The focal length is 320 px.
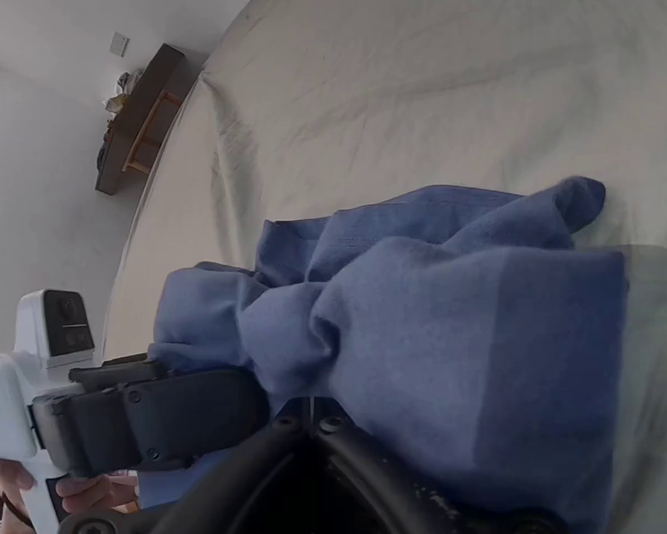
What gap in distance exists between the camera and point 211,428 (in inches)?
4.81

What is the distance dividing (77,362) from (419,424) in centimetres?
18.4

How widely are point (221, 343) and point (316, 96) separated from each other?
20.7 centimetres

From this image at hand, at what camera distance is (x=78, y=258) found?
1659 millimetres

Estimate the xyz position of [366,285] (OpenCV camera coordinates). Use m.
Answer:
(0.011, 0.006, 0.104)

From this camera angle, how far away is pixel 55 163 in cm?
152.6

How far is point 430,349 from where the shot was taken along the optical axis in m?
0.084

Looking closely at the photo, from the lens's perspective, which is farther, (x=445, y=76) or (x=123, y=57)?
(x=123, y=57)

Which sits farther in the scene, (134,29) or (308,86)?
(134,29)

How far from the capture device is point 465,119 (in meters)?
0.130

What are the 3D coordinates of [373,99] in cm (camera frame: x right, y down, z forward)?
(2.6, -10.7, 18.5)

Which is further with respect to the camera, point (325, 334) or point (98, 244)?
point (98, 244)

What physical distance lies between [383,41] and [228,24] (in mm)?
1472

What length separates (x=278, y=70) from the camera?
336 millimetres

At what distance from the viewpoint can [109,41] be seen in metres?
1.166

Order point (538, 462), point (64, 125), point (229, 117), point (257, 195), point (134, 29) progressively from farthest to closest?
point (64, 125)
point (134, 29)
point (229, 117)
point (257, 195)
point (538, 462)

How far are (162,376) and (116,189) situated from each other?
2.248 metres

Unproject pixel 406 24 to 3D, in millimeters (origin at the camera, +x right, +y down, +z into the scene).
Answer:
(56, -177, 185)

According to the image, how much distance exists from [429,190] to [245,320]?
9.4cm

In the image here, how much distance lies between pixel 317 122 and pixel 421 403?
0.207 metres

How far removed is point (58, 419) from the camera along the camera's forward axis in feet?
0.285

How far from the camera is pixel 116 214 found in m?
1.856

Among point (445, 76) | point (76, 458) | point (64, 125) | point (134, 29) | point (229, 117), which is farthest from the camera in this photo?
point (64, 125)
